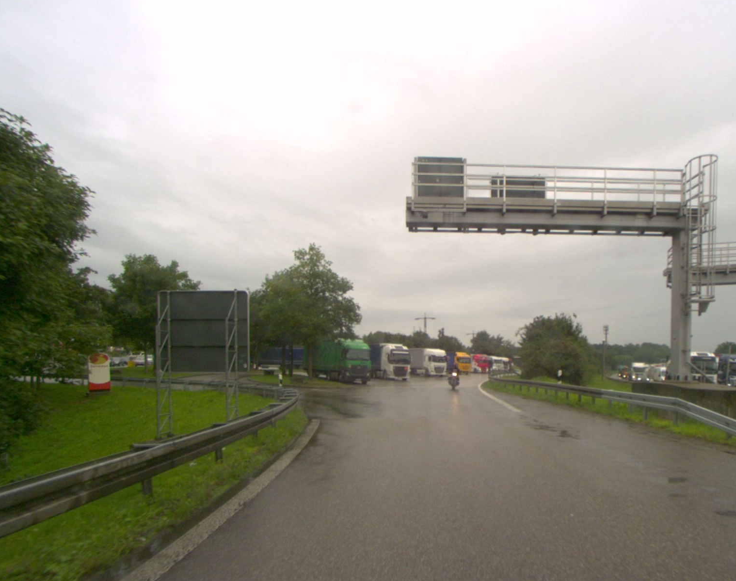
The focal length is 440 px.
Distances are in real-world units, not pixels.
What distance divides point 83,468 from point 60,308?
1060 cm

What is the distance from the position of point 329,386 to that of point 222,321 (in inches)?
795

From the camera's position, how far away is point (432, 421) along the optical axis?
41.7 feet

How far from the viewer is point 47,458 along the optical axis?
19.2 meters

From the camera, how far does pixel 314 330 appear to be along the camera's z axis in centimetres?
3413

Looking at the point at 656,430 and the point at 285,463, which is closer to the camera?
the point at 285,463

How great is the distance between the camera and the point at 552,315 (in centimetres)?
3484

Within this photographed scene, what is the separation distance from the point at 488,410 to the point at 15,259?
13.2 metres

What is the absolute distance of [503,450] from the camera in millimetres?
7750

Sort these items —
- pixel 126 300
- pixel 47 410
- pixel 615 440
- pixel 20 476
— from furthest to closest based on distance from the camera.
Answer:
pixel 126 300
pixel 20 476
pixel 615 440
pixel 47 410

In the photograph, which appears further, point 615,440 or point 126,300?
point 126,300

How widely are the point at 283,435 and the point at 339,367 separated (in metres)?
31.0

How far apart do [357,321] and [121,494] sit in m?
32.1

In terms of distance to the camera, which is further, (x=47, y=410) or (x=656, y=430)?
(x=656, y=430)

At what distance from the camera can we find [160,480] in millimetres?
4908

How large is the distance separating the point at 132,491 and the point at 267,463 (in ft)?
11.6

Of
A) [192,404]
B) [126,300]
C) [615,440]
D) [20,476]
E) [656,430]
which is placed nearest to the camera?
[615,440]

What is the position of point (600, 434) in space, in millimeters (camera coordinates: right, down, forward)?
(5453, 3276, 9140)

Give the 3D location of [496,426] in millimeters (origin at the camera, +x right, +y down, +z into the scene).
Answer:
(3524, 3638, 11203)

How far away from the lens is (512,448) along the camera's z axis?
7.96 meters

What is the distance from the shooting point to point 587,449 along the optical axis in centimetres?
757

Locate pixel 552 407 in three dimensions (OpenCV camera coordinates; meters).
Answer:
(7.00, 4.31, 15.32)

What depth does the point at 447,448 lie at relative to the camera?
329 inches
